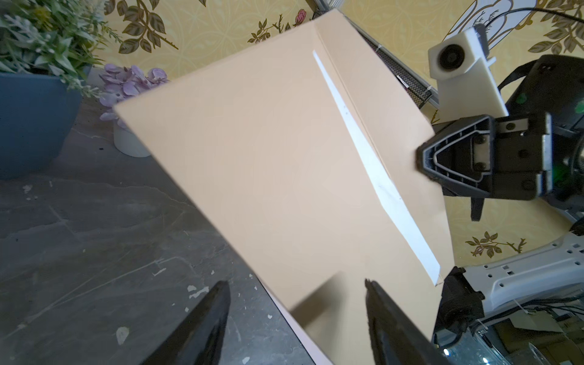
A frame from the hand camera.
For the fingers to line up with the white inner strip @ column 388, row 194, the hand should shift 2.6 inches right.
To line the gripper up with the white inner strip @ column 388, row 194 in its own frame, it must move 0.5 inches up.
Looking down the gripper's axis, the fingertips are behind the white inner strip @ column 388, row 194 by 2.4 inches.
